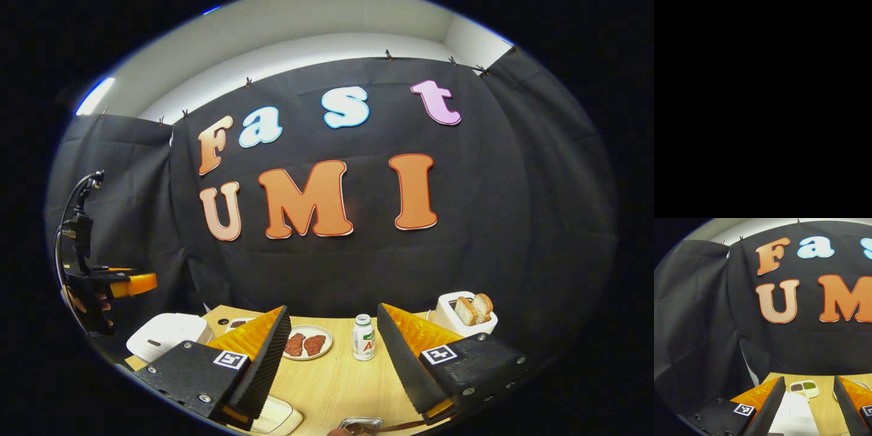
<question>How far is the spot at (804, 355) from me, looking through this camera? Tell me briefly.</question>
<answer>The depth of the spot at (804, 355) is 71.7 cm.</answer>
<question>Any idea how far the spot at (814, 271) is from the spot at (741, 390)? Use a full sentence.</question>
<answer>The actual distance between the spot at (814, 271) and the spot at (741, 390) is close to 120.5 cm.</answer>
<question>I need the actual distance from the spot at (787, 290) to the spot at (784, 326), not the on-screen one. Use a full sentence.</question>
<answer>distance from the spot at (787, 290) to the spot at (784, 326) is roughly 25.9 cm</answer>
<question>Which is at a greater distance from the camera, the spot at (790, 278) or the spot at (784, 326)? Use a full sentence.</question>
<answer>Given the spot at (790, 278) and the spot at (784, 326), the farther one from the lens is the spot at (784, 326).</answer>
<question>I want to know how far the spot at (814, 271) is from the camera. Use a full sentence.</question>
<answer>The distance between the lens and the spot at (814, 271) is 53.6 cm.</answer>
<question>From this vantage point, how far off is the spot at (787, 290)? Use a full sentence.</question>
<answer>The camera is separated from the spot at (787, 290) by 67.2 cm.</answer>
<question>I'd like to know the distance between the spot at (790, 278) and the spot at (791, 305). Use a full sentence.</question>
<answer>Measured in 3D, the distance from the spot at (790, 278) to the spot at (791, 305) is 19.0 cm.</answer>
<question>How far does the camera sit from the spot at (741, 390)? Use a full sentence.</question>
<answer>In camera coordinates, the spot at (741, 390) has a depth of 93.5 cm.</answer>
